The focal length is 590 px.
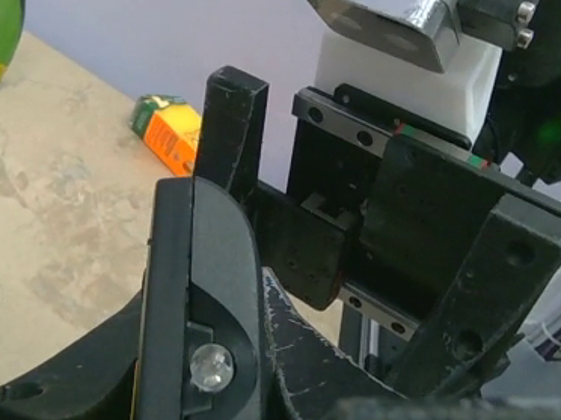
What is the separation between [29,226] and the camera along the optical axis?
0.526 metres

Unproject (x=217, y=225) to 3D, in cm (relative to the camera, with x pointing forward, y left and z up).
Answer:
(9.0, 1.0, -0.2)

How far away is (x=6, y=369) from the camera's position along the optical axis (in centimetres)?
41.3

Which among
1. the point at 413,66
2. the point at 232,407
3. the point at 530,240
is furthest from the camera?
the point at 413,66

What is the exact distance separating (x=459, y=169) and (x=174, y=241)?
0.119 metres

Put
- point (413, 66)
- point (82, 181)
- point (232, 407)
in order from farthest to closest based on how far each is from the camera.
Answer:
point (82, 181) → point (413, 66) → point (232, 407)

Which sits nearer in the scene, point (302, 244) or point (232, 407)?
point (232, 407)

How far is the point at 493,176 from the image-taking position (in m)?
0.179

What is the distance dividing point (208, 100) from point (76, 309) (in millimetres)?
341

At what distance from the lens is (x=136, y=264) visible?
567 mm

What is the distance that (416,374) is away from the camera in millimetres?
184

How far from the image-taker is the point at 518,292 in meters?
0.170

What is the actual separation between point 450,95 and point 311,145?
5.6cm

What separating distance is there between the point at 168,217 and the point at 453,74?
12.3 centimetres

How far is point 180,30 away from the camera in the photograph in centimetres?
79.0

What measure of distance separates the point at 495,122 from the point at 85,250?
1.333 feet

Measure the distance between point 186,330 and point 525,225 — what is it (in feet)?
0.387

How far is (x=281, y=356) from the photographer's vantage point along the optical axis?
90 mm

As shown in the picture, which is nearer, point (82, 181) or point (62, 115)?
point (82, 181)

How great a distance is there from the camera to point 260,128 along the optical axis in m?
0.207

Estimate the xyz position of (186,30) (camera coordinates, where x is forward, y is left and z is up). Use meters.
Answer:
(0.789, 0.129, 0.245)

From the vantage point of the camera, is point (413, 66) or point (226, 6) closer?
point (413, 66)

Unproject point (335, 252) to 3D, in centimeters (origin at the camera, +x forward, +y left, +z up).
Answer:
(22.7, -2.1, -1.6)
